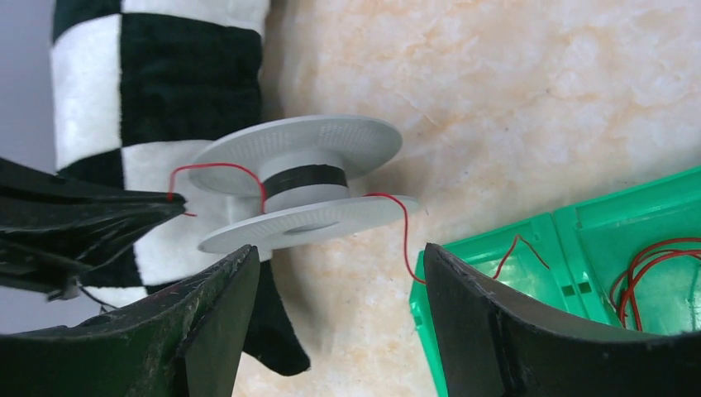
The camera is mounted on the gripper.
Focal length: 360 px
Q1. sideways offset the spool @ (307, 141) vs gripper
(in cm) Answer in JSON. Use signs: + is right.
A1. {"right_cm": -3.0}

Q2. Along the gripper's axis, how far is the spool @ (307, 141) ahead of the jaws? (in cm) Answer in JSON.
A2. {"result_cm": 14.0}

